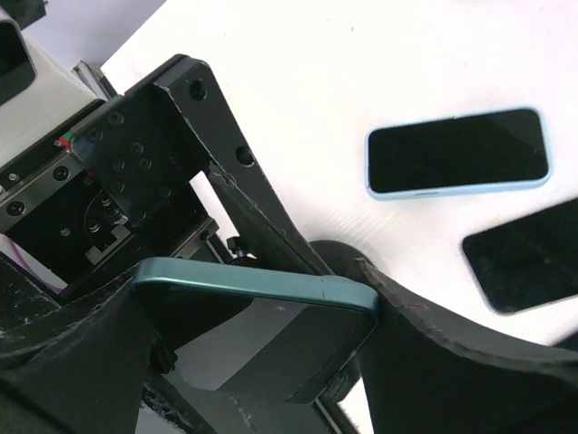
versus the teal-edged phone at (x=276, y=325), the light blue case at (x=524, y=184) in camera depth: farther
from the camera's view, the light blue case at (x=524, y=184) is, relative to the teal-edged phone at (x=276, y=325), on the right.
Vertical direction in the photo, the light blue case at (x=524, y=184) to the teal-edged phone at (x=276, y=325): down.
